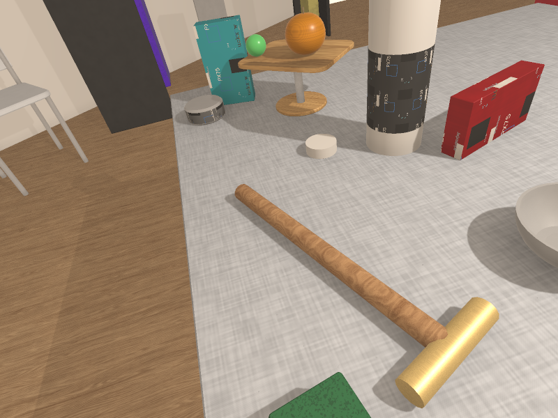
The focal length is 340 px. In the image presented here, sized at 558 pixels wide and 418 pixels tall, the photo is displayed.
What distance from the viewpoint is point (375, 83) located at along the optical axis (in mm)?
488

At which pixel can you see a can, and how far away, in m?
(204, 109), 0.711 m

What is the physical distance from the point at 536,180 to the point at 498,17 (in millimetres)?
804

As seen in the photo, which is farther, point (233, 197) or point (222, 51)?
point (222, 51)

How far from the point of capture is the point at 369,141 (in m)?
0.560

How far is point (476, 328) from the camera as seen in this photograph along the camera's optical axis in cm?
29.0

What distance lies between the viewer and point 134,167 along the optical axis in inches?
79.98

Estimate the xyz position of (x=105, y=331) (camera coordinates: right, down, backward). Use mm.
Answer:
(-603, 426, -1187)

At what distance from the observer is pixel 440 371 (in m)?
0.269

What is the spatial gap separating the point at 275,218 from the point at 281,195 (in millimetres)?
80

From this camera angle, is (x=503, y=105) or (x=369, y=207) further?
(x=503, y=105)

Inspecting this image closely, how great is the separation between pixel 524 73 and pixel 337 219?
35.0 cm

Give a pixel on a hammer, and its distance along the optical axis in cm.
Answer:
(392,306), 31.9 cm

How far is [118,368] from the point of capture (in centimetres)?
107.6

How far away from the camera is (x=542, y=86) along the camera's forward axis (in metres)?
0.645

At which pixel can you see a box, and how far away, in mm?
(489, 109), 481 mm

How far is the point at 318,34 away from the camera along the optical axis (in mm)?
601

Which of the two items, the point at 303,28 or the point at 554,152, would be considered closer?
the point at 554,152

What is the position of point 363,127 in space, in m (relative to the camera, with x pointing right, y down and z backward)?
(0.155, -0.149, -0.624)

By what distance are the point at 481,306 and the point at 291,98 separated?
0.578 meters
